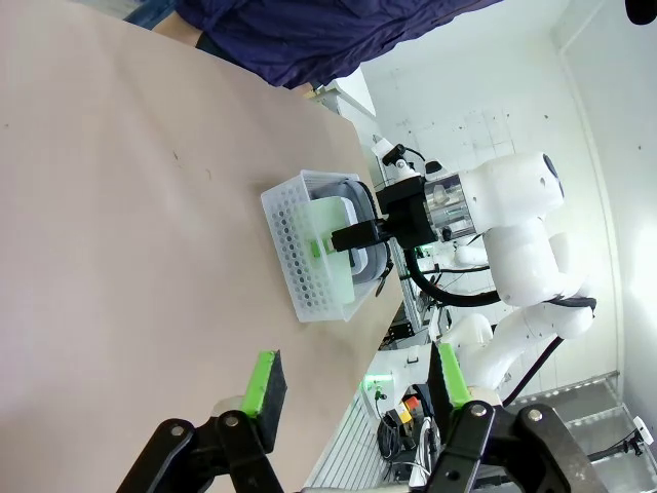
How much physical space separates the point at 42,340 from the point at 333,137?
0.803 m

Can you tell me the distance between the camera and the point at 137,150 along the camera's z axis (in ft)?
1.034

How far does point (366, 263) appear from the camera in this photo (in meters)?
0.655

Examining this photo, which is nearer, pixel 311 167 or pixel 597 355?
pixel 311 167

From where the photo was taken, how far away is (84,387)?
0.215 metres

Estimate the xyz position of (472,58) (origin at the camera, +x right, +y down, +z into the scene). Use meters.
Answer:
(1.232, -1.655, 2.716)

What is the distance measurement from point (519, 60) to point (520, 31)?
0.259 metres

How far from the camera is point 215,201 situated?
0.415 m

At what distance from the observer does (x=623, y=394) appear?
2.603m

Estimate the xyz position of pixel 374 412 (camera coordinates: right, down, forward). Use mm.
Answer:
(140, 490, 1063)

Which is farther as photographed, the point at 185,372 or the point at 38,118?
the point at 185,372

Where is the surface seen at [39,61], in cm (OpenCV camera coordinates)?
(-24.2, -16.0, 21.2)

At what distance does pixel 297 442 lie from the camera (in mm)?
441

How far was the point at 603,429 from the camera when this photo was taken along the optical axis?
2540 mm

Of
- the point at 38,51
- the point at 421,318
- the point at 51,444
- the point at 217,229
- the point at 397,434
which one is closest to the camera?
the point at 51,444

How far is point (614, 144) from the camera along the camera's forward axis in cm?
212.2

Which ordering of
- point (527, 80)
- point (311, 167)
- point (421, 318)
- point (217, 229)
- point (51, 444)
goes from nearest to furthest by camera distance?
point (51, 444)
point (217, 229)
point (311, 167)
point (421, 318)
point (527, 80)

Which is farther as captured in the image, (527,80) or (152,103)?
(527,80)

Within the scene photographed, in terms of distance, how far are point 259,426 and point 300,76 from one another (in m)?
0.656

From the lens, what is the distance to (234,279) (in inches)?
16.47

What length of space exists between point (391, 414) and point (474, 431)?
113.5 cm

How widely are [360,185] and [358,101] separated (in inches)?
43.94

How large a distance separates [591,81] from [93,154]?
3128mm
